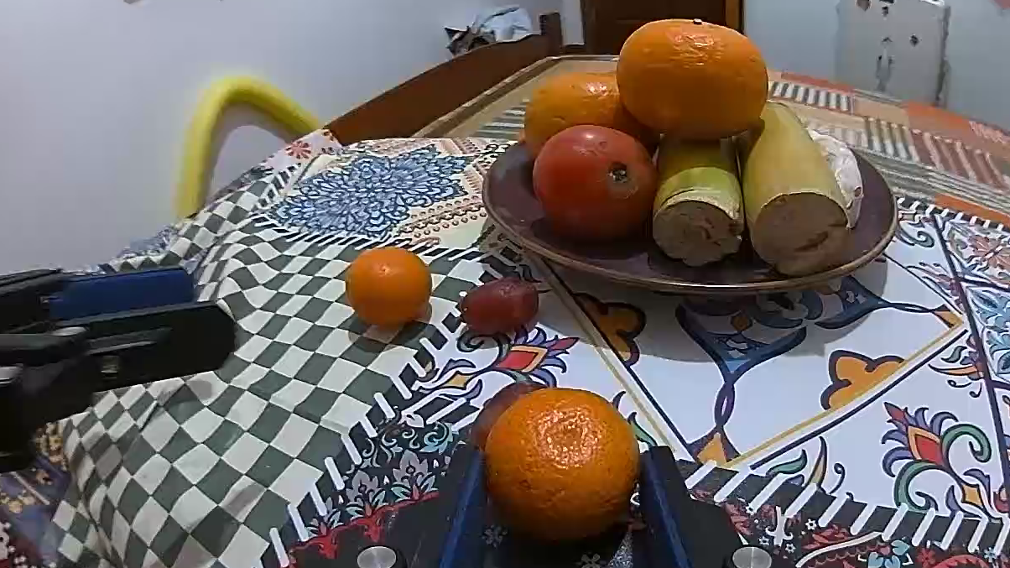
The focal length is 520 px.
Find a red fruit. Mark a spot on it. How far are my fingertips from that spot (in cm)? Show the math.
Where the fingertips would meet: pixel (561, 481), depth ≈ 12.9 cm
Red fruit: pixel (594, 175), depth ≈ 18.4 cm
Forward = object depth - fingertip depth = 18.4 - 12.9 = 5.5 cm
Right of the fingertips ≈ 1.2 cm
Down from the fingertips ≈ -9.6 cm
Distance = √(forward² + right² + down²) = √(5.5² + 1.2² + (-9.6)²) = 11.1 cm
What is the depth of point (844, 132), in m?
0.777
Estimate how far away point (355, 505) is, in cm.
13.9
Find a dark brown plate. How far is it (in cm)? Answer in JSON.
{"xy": [514, 217], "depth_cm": 21.6}
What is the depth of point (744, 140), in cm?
19.8
